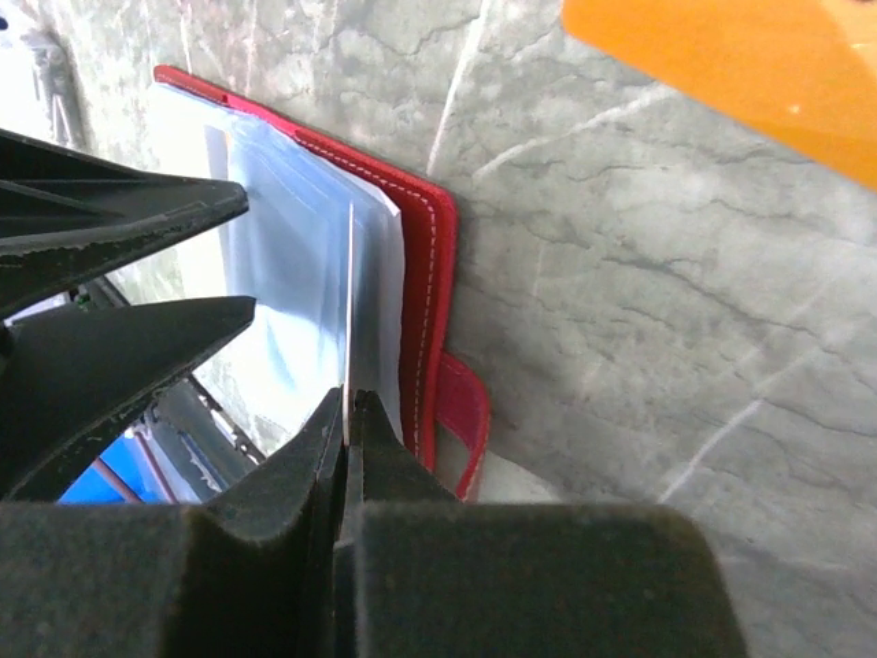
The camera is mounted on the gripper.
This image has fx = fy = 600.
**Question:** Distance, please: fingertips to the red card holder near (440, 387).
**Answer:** 2.2 cm

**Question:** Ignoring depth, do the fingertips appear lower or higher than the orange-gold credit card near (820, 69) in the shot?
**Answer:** Lower

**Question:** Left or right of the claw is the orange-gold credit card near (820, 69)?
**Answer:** Right

